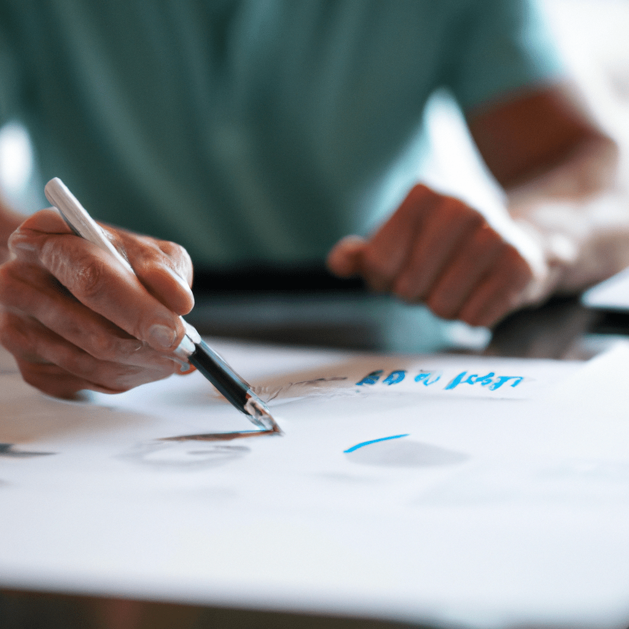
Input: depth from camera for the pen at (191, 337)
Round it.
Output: 39 centimeters
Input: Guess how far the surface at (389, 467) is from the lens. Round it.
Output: 35 centimeters
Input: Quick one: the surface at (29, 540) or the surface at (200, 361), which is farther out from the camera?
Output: the surface at (200, 361)
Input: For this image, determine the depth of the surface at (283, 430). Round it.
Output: 39 centimeters
